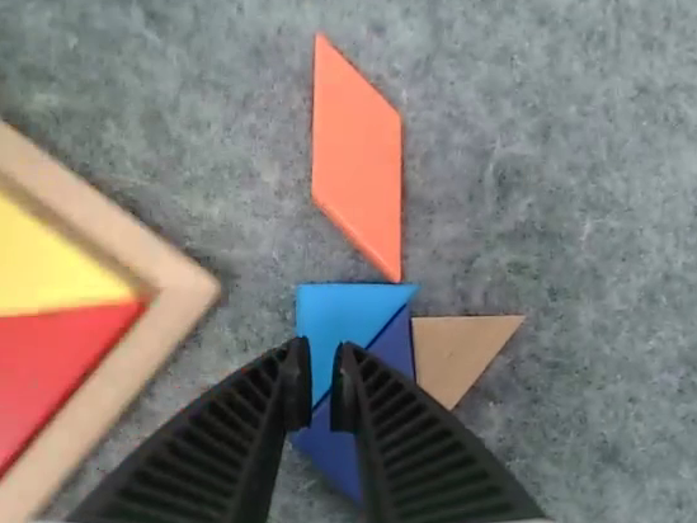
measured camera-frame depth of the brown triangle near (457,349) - 6.3 inches
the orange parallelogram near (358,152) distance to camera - 6.5 inches
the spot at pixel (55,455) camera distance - 5.5 inches
